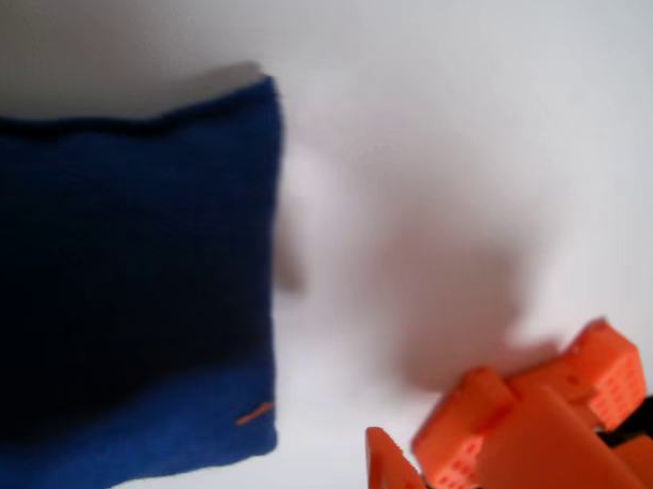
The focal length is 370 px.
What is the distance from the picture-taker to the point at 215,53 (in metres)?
0.077

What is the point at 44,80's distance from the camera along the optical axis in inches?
2.79

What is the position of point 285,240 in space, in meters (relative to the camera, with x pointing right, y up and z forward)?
(-0.011, 0.001, 0.101)

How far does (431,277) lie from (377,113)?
60mm

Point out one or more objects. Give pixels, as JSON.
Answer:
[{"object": "bag", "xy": [130, 300]}]

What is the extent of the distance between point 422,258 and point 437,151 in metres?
0.035

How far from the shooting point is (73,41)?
7.0 cm

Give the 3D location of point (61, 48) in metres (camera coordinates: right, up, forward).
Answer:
(-0.049, 0.036, 0.070)

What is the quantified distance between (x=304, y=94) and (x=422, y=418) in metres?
0.145

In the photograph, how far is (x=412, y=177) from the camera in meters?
0.106

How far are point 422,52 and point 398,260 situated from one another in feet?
0.192

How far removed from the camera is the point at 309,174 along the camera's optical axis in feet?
0.309

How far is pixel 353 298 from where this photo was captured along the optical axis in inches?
4.73

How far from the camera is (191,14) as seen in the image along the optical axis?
7.4 cm

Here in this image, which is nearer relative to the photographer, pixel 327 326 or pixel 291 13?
pixel 291 13

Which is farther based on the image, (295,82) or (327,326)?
(327,326)

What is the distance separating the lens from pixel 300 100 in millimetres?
86
